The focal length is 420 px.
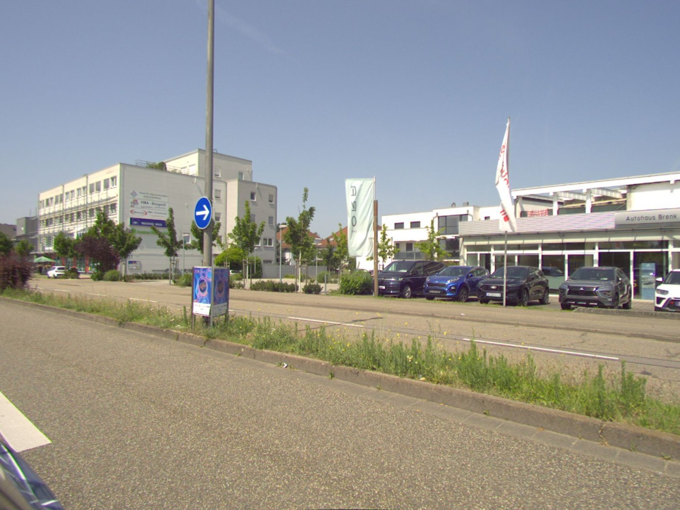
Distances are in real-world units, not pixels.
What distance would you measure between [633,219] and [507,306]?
10036 mm

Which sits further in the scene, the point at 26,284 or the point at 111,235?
the point at 111,235

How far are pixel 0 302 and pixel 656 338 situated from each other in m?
22.2

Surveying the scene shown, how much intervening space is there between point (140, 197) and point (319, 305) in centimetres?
4756

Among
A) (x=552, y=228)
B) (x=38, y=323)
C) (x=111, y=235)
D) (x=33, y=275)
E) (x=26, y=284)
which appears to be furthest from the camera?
(x=111, y=235)

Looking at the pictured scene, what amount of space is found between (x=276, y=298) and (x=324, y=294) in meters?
3.38

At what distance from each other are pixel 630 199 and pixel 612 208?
41.8 inches

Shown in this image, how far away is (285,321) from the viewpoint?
40.7ft

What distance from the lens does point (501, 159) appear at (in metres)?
15.3

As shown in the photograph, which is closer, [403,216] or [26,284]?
[26,284]

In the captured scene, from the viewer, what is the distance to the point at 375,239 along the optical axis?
66.4ft

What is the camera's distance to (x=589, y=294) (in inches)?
575

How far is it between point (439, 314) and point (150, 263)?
52.1 metres

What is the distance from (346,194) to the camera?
21.9 meters

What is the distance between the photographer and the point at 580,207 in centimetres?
2685

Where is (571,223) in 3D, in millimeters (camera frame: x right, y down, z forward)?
(12490, -1633, 22470)

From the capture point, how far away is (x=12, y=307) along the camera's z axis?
610 inches

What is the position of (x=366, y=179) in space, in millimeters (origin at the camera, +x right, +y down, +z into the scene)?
(1420, -3795, 21912)

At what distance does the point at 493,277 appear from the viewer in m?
17.5

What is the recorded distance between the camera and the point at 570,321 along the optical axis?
38.9 ft

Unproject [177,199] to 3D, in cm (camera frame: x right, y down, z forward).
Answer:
(-2278, -764, 6027)

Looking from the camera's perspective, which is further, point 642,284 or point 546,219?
point 546,219

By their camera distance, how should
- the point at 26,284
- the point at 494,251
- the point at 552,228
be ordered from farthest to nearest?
the point at 494,251
the point at 552,228
the point at 26,284
